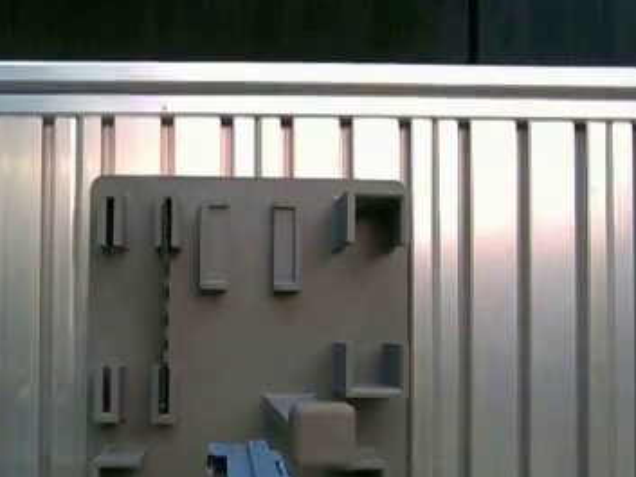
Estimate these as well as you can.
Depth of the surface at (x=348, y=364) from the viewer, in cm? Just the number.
43.6

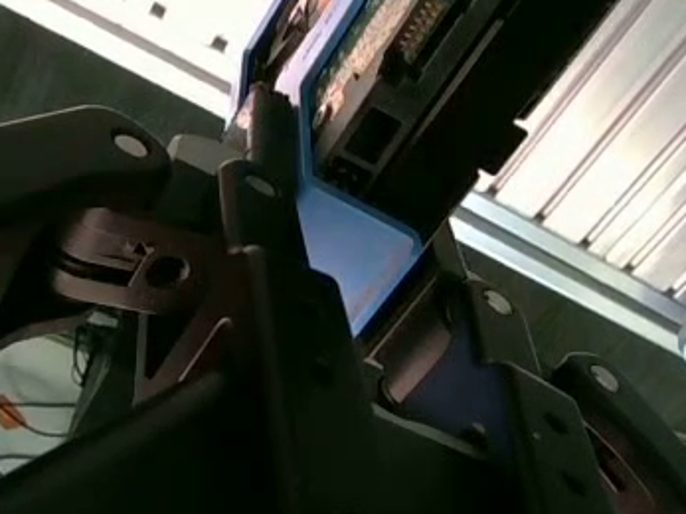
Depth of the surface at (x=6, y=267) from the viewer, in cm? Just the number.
9.3

